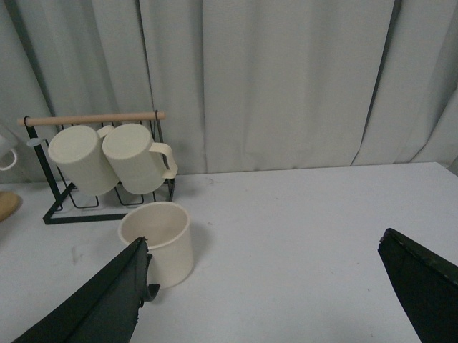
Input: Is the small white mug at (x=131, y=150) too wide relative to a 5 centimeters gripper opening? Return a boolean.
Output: true
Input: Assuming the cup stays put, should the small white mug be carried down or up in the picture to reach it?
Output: down
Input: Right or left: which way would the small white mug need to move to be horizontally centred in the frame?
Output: right
